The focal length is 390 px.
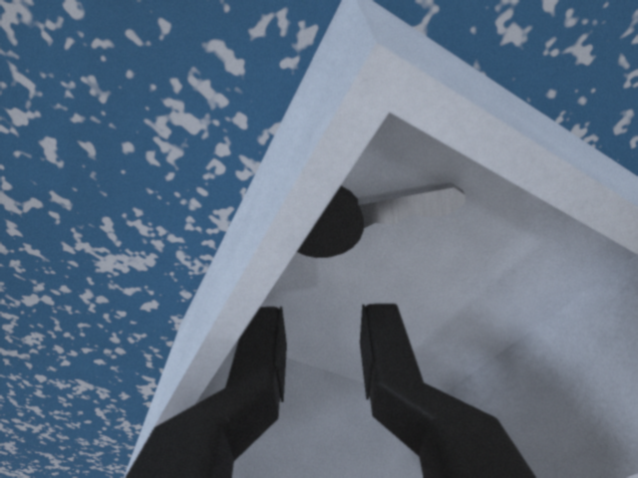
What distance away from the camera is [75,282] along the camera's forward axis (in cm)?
13.6

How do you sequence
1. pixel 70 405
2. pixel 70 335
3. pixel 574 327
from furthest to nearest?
1. pixel 70 405
2. pixel 70 335
3. pixel 574 327

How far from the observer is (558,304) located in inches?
5.34

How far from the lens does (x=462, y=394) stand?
16.2cm

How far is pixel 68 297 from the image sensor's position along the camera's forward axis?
14.1 centimetres

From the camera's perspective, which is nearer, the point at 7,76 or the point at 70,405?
the point at 7,76

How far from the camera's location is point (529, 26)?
8.5 centimetres

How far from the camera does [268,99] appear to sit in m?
0.096

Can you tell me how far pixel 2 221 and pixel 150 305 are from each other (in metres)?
0.052

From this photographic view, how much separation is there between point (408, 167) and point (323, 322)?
6.7cm

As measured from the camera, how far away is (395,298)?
13.5 centimetres

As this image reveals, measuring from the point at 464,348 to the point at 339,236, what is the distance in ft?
0.252

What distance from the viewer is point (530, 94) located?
0.310ft

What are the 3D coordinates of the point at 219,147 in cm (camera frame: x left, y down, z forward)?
(2.7, -2.4, 10.4)

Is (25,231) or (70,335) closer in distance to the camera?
(25,231)

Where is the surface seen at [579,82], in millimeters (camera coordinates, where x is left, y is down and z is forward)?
(-62, -37, 93)

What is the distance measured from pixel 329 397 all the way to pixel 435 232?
3.17 inches
